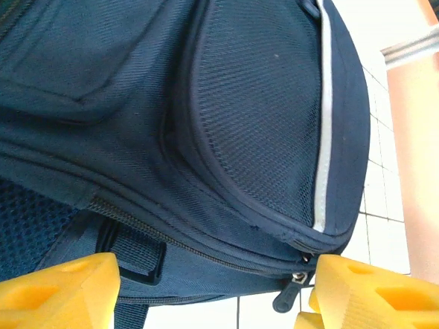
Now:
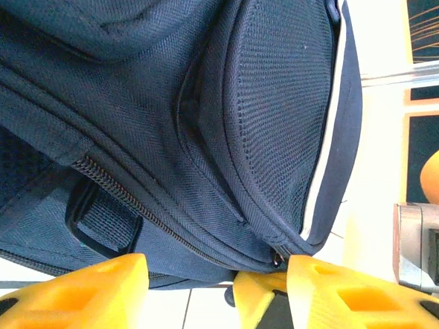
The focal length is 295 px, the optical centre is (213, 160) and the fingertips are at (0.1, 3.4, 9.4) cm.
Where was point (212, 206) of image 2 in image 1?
[220, 217]
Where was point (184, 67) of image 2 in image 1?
[160, 107]
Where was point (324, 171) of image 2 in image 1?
[329, 161]
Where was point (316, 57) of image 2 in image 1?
[296, 59]
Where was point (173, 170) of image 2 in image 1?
[174, 193]
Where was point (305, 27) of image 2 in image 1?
[275, 37]
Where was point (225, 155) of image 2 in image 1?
[206, 172]
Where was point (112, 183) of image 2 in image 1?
[123, 215]
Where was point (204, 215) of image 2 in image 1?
[214, 227]
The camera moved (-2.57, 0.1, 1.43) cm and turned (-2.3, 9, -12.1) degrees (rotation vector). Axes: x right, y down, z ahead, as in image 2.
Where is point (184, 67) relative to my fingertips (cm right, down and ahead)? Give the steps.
Same point in image 1: (160, 107)
Lens distortion: small
Without the rotation = (160, 107) rotated by (2.3, -9, 12.1) degrees = (124, 77)
Disparity in x = 124 - 184 = -60 px
Pixels from centre = 124 - 213 = -89 px
Depth = (focal length * move right - pixels from centre * move ahead) / disparity = (295 * (-2.57) - (-89) * 1.43) / (-60) = (-758.15 - (-127.27)) / (-60) = -630.88 / (-60) = 10.5 cm
Right of the camera = (x - centre x) * depth / focal length = (184 - 213) * 10.5 / 295 = -1.0 cm
Down from the camera = (y - centre y) * depth / focal length = (67 - 160) * 10.5 / 295 = -3.3 cm
From the fingertips = (right, down, depth) - fingertips = (-1.0, -3.3, 10.5) - (0.1, 3.4, 9.4) = (-1.1, -6.7, 1.1) cm
Would the fingertips close on that exact spot? no
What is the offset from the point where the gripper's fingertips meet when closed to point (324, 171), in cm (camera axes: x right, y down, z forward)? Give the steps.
Same point in image 1: (329, 161)
Lens distortion: small
Without the rotation = (329, 161) rotated by (2.3, -9, 12.1) degrees = (277, 168)
Disparity in x = 277 - 324 = -47 px
Pixels from centre = 277 - 213 = 64 px
Depth = (focal length * move right - pixels from centre * move ahead) / disparity = (295 * (-2.57) - 64 * 1.43) / (-47) = (-758.15 - 91.52) / (-47) = -849.67 / (-47) = 18.1 cm
Right of the camera = (x - centre x) * depth / focal length = (324 - 213) * 18.1 / 295 = 6.8 cm
Down from the camera = (y - centre y) * depth / focal length = (171 - 160) * 18.1 / 295 = 0.7 cm
From the fingertips = (right, down, depth) - fingertips = (6.8, 0.7, 18.1) - (0.1, 3.4, 9.4) = (6.7, -2.7, 8.7) cm
Would the fingertips close on that exact spot? no
